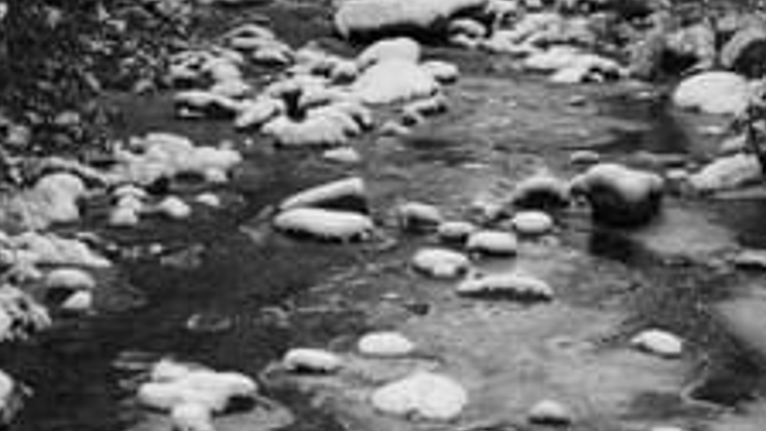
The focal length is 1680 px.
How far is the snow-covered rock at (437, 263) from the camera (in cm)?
997.3
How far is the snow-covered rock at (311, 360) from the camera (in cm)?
836.7
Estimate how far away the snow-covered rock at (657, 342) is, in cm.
861.7
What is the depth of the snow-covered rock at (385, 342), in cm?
860.9
